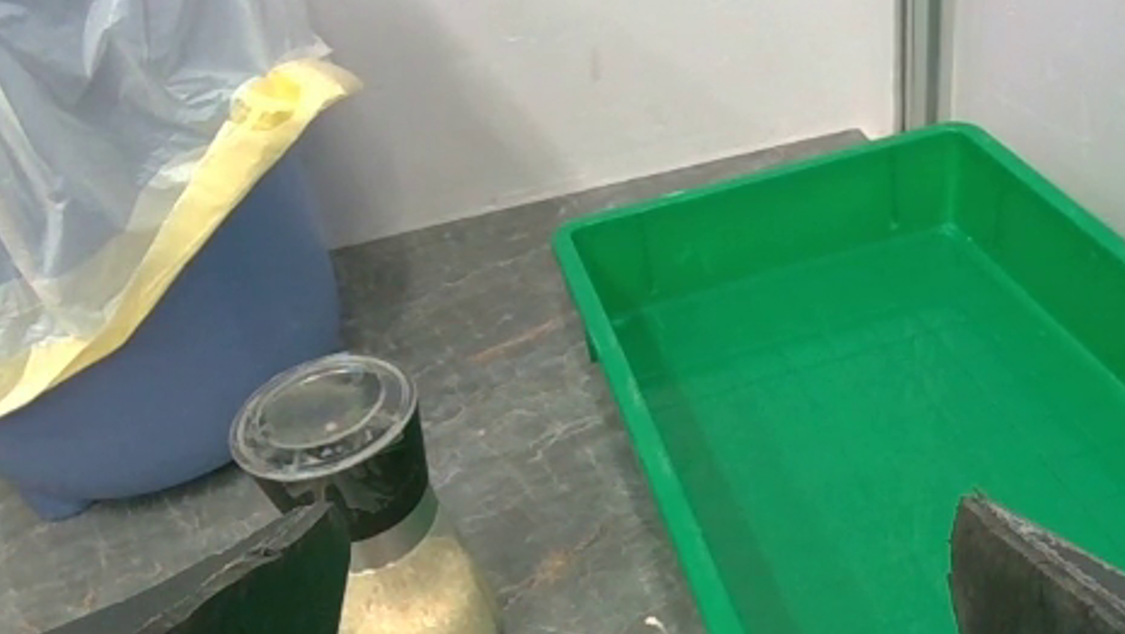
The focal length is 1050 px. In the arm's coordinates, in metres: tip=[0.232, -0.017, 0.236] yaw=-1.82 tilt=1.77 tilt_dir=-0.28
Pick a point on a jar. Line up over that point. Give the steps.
Jar: at (327, 431)
Going straight down, the gripper lands: below the picture
Error right in the picture: about -0.119 m
Error up in the picture: about 0.152 m
Picture right, in the arm's axes = (cos(yaw), sin(yaw)) = (cos(-1.82), sin(-1.82)) = (-0.247, -0.969)
Picture up, in the arm's axes = (-sin(yaw), cos(yaw)) = (0.969, -0.247)
Move = error right * picture right + error up * picture up = -0.119 * (-0.247, -0.969) + 0.152 * (0.969, -0.247) = (0.177, 0.078) m
Target = tip + move = (0.232, -0.017) + (0.177, 0.078) = (0.409, 0.061) m
Length of the move = sqrt(0.177^2 + 0.078^2) = 0.193 m
Lined up to begin with (within 0.02 m)? 0.193 >= 0.02, so no
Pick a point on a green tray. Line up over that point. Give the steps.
Green tray: at (889, 339)
Going straight down, the gripper lands: below the picture
Error right in the picture: about 0.091 m
Error up in the picture: about 0.338 m
Picture right, in the arm's axes = (cos(yaw), sin(yaw)) = (cos(-1.82), sin(-1.82)) = (-0.247, -0.969)
Picture up, in the arm's axes = (-sin(yaw), cos(yaw)) = (0.969, -0.247)
Move = error right * picture right + error up * picture up = 0.091 * (-0.247, -0.969) + 0.338 * (0.969, -0.247) = (0.305, -0.172) m
Target = tip + move = (0.232, -0.017) + (0.305, -0.172) = (0.537, -0.189) m
Length of the move = sqrt(0.305^2 + (-0.172)^2) = 0.350 m
Lined up to begin with (within 0.02 m)? 0.350 >= 0.02, so no
